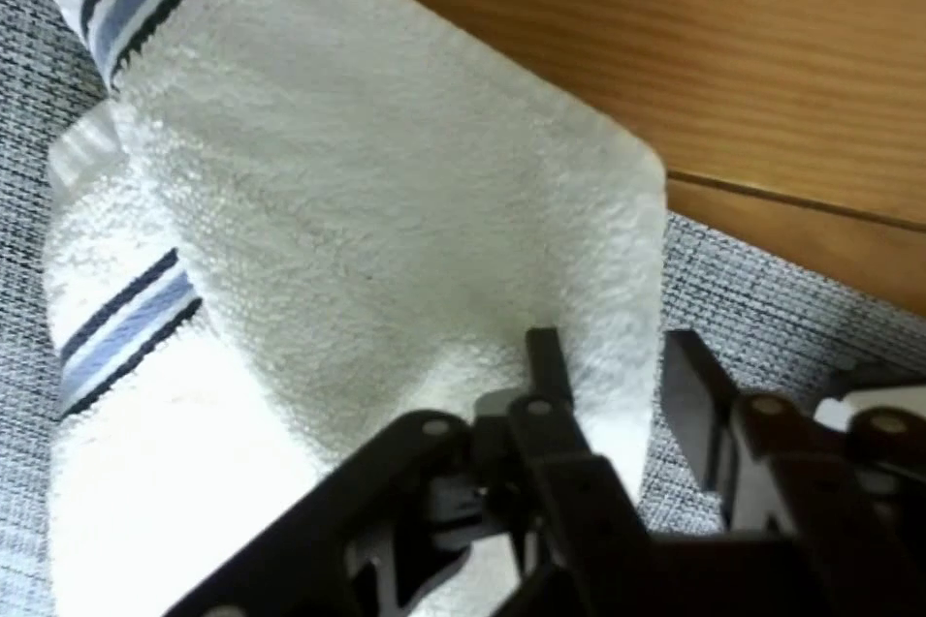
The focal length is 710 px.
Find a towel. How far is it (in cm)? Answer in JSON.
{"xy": [350, 203], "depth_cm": 15.7}
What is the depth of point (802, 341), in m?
0.222
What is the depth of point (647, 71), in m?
0.193
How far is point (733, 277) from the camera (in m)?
0.214
